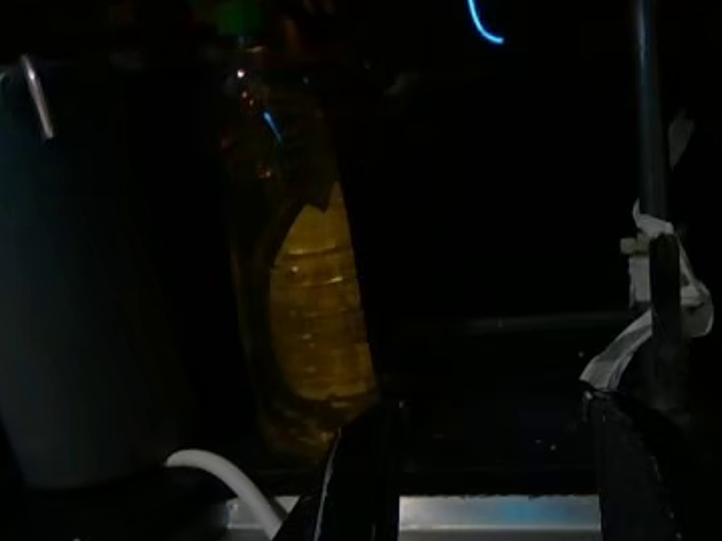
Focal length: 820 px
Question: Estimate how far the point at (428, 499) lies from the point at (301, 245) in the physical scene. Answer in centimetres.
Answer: 16 centimetres.

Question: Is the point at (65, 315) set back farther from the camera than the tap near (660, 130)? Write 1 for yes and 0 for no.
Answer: 1

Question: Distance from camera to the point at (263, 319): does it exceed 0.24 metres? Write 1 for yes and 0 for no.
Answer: 1

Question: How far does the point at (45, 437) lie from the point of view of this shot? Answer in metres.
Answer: 0.48 metres.

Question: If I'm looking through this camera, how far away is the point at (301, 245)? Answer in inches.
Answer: 18 inches.

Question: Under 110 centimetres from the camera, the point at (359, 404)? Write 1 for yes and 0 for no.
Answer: 1

